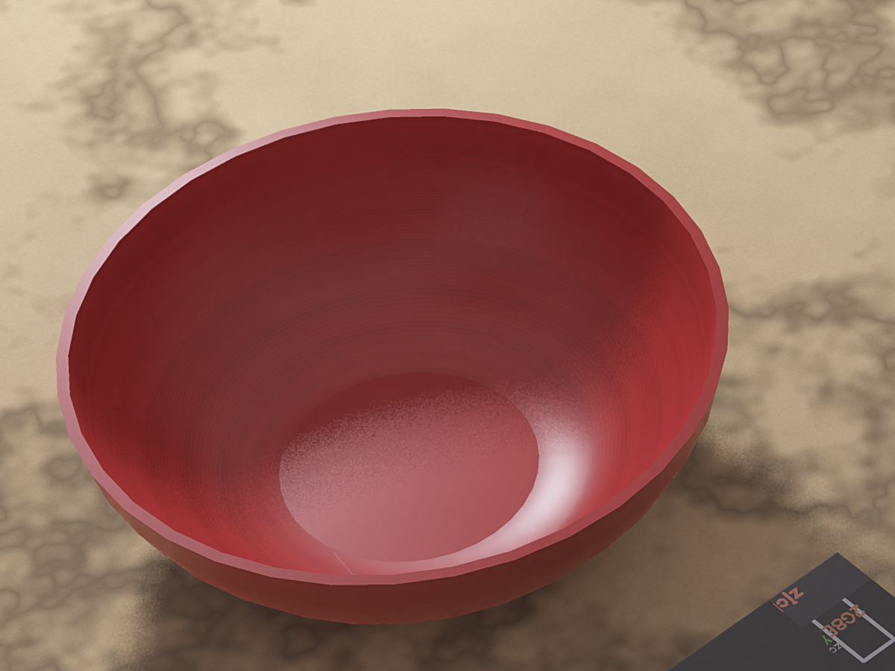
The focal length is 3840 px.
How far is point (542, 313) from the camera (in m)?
0.990
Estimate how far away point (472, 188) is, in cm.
99.7
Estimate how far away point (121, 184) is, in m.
1.059
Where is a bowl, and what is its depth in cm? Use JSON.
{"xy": [394, 362], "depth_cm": 99.3}
